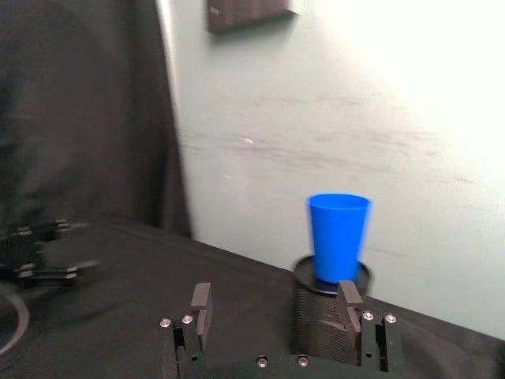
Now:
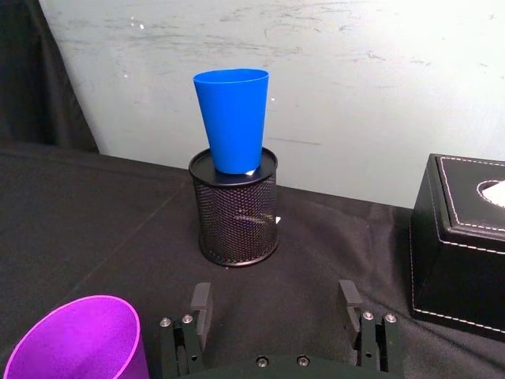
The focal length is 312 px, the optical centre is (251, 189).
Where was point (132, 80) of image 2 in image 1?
[233, 180]
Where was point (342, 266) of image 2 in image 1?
out of view
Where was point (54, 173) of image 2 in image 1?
[165, 254]
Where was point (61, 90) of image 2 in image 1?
[175, 183]
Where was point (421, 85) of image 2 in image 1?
out of view
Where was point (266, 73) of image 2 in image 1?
[366, 201]
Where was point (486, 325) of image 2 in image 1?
out of view
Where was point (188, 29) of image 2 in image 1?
[287, 145]
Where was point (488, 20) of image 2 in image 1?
out of view
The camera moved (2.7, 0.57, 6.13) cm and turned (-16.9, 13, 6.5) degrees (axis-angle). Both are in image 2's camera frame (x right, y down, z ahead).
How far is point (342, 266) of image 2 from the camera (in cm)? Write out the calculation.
In image 1: out of view, so can't triangulate
Estimated depth ≈ 30.7 cm
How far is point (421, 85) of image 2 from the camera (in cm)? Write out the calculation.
In image 1: out of view, so can't triangulate
Estimated depth ≈ 53.7 cm
